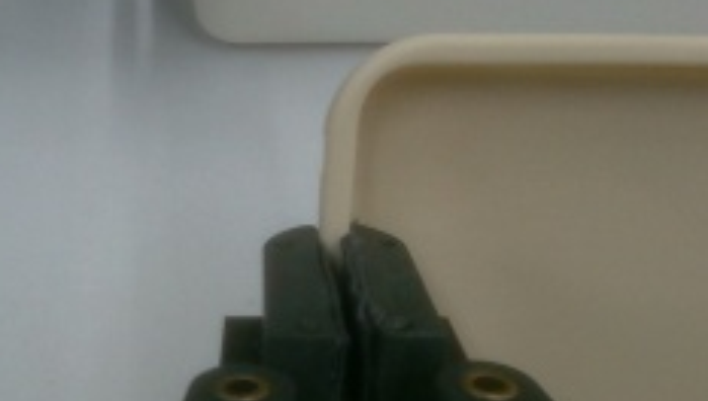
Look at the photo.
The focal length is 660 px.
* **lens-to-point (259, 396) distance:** 6.6 centimeters
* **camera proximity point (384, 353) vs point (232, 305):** Point (384, 353)
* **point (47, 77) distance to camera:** 26.3 centimeters
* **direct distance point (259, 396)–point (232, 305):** 15.2 centimeters
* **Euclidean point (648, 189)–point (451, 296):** 3.1 centimeters
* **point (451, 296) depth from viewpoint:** 10.1 centimeters
